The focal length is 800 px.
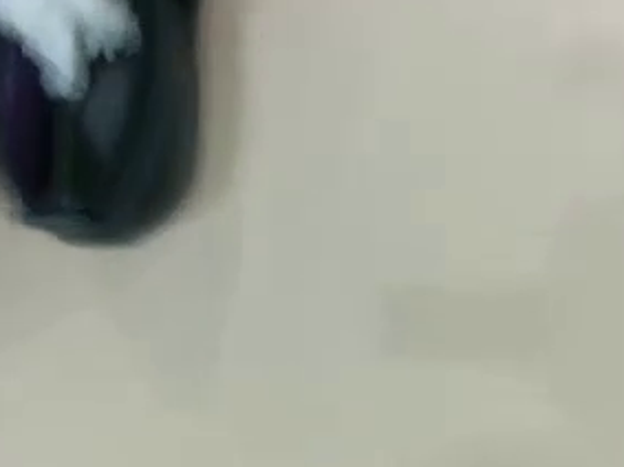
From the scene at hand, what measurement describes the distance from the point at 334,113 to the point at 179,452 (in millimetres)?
186

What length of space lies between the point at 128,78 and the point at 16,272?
0.491ft

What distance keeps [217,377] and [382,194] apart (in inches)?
4.72

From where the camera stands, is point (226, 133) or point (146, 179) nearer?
point (146, 179)

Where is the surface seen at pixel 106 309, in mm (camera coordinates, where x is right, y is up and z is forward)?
(-101, -36, 385)

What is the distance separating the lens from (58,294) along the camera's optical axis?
0.386m

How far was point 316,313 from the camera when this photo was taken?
373mm

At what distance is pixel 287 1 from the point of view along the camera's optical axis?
0.350m

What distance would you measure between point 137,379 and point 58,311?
0.053m

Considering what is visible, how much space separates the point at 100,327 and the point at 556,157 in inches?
9.16

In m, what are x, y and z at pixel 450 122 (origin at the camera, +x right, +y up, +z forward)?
(0.062, 0.050, 0.352)

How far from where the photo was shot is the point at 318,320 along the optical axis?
37.4 centimetres

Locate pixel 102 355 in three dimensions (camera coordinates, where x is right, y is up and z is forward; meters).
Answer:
(-0.105, -0.060, 0.389)

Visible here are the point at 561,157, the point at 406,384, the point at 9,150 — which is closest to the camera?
the point at 9,150

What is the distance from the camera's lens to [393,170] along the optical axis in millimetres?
358

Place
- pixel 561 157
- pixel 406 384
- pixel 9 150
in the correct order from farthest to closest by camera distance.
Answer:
pixel 406 384 → pixel 561 157 → pixel 9 150

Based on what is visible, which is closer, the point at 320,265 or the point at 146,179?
the point at 146,179

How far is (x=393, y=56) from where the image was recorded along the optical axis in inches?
13.75

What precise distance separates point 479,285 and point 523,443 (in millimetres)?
84

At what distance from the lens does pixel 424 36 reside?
1.136ft

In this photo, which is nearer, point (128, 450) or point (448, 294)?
point (448, 294)

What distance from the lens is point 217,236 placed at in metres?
0.372

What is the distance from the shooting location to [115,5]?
0.275 metres
